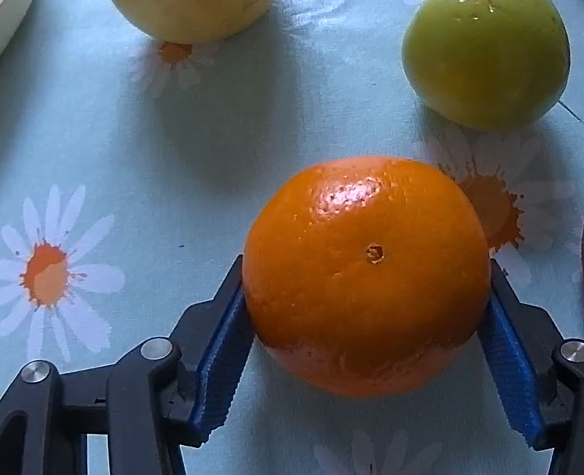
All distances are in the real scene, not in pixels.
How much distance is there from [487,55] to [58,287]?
15.9 cm

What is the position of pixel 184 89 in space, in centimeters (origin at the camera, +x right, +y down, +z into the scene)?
(-4.2, -5.4, 15.7)

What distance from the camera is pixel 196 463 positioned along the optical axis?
0.402 feet

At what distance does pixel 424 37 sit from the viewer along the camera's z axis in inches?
4.37

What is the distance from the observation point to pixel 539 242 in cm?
12.9

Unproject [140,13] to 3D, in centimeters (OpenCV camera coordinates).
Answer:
(-5.4, -7.1, 12.7)

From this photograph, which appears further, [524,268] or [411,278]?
[524,268]

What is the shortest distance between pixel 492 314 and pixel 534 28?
0.258 ft

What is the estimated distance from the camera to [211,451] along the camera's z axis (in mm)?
123

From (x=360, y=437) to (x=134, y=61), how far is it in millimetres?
161

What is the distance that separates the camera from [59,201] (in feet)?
0.493

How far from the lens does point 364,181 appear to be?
90mm

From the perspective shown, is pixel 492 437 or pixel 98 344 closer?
pixel 492 437

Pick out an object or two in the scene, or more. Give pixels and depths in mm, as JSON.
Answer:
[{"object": "cloth", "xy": [17, 160], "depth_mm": 157}]

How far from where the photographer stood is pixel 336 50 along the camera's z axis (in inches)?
6.11

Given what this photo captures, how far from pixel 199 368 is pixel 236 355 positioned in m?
0.017

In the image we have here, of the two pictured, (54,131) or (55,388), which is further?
(54,131)

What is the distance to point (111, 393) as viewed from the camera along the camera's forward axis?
7.2 centimetres
